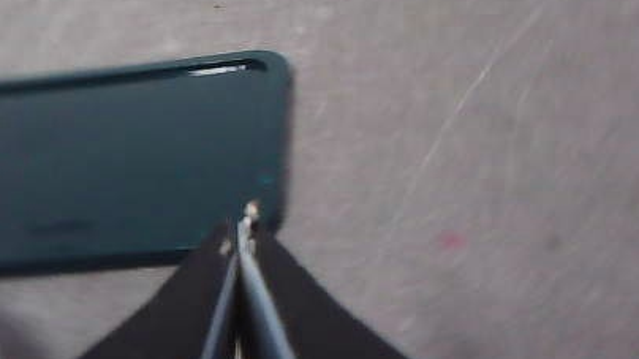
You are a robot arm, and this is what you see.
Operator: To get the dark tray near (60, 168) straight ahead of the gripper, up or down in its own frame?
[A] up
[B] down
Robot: [B] down
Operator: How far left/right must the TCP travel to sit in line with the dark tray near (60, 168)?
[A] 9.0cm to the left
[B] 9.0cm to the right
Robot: [A] 9.0cm to the left
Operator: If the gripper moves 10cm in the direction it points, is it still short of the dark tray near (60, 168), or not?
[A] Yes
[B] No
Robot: [A] Yes
